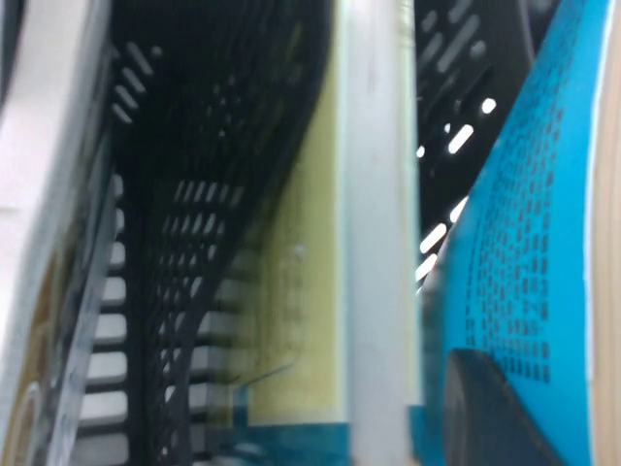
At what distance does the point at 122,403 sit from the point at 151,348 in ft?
0.13

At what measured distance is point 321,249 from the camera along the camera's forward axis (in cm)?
15.1

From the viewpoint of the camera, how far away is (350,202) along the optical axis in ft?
0.48

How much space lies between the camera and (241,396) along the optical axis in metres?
0.25

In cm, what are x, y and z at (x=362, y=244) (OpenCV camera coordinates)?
(1.4, 0.1, 14.3)

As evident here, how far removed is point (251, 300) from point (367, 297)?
103 millimetres

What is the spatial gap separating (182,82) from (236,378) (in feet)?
0.47

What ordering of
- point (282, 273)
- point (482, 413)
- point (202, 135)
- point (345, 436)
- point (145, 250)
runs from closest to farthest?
point (482, 413), point (345, 436), point (282, 273), point (202, 135), point (145, 250)

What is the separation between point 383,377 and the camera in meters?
0.13

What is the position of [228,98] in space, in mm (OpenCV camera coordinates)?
(-31, -56, 233)

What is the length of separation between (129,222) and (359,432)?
280 mm

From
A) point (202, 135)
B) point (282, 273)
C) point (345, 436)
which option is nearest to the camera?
point (345, 436)

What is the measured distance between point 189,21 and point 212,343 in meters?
0.18

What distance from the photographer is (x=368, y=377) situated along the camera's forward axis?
13.3cm

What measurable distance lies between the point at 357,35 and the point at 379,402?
96 millimetres

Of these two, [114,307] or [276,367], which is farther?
[114,307]

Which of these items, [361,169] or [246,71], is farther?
[246,71]

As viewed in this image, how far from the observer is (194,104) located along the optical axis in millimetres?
273

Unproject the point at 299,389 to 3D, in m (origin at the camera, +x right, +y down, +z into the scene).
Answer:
(-0.002, 0.041, 0.161)

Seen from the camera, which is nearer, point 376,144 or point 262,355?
point 376,144

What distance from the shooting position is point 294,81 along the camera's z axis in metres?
0.18

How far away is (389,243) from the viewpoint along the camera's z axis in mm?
144

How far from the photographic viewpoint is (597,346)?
0.323 feet
